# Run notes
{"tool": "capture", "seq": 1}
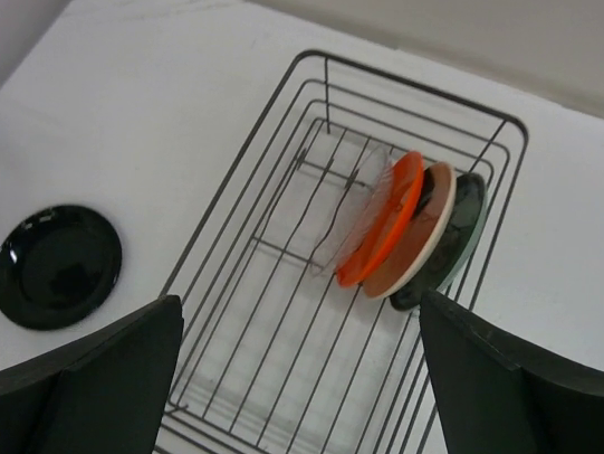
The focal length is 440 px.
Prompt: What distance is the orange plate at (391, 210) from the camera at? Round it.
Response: 41 cm

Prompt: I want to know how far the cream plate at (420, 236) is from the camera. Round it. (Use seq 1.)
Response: 37 cm

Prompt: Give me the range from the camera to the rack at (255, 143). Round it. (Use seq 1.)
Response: 56 cm

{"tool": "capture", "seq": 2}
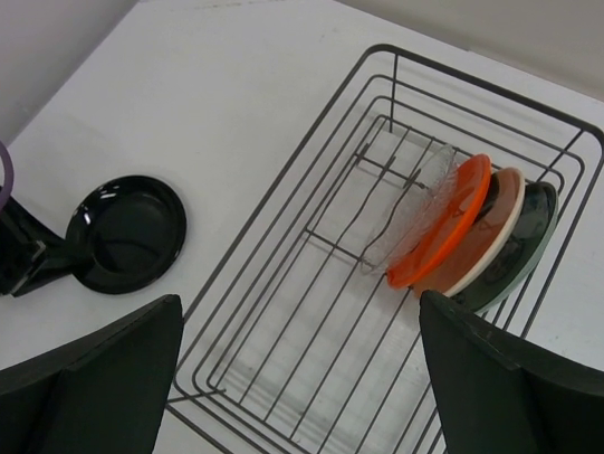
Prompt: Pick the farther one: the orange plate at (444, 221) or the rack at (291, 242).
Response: the rack

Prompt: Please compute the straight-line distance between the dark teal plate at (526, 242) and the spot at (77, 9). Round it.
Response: 69 cm

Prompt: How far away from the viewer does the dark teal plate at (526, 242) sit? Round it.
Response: 35 cm

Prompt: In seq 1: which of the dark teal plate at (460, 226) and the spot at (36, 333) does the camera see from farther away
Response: the spot at (36, 333)

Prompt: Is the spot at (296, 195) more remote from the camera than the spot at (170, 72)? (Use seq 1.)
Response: no

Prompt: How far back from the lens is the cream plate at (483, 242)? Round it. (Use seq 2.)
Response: 35 cm

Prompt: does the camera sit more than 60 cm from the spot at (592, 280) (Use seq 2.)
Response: no

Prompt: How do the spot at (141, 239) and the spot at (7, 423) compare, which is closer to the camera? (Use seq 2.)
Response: the spot at (7, 423)

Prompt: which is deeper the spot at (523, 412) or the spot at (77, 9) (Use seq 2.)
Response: the spot at (77, 9)

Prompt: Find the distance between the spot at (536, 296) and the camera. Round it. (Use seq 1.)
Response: 47 cm

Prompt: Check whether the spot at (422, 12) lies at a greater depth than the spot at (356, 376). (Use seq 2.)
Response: yes

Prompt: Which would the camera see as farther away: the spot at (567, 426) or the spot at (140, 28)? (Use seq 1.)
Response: the spot at (140, 28)

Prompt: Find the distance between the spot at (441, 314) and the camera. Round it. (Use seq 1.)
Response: 12 cm

